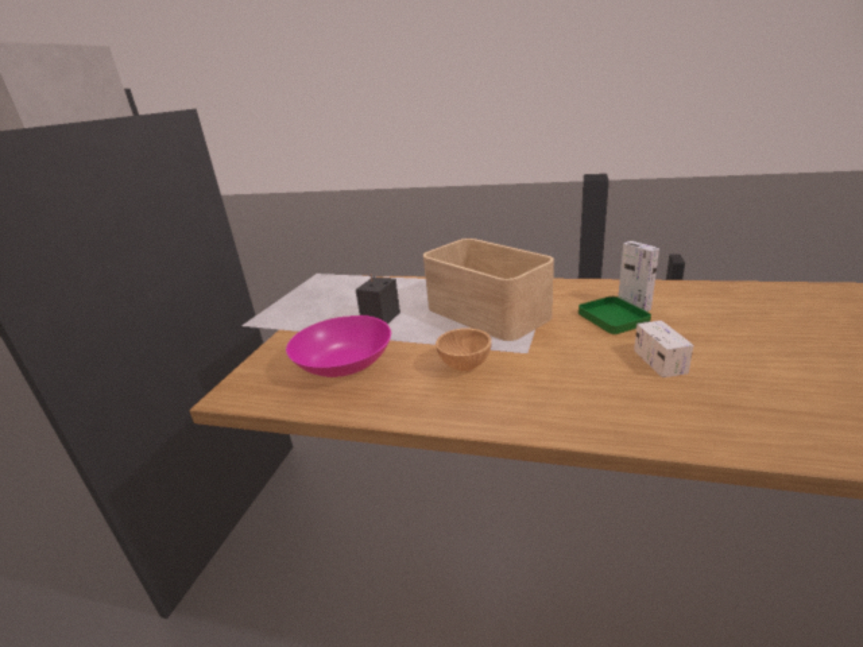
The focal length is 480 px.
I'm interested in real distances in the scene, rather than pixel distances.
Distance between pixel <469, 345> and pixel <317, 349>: 283 millimetres
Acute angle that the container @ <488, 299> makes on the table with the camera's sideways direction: 48 degrees
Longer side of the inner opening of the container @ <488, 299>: 232 millimetres
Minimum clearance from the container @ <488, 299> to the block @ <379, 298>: 61 millimetres
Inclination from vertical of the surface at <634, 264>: 0 degrees
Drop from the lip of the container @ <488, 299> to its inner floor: 116 millimetres
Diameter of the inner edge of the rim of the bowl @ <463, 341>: 84 millimetres
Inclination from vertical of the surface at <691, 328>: 90 degrees
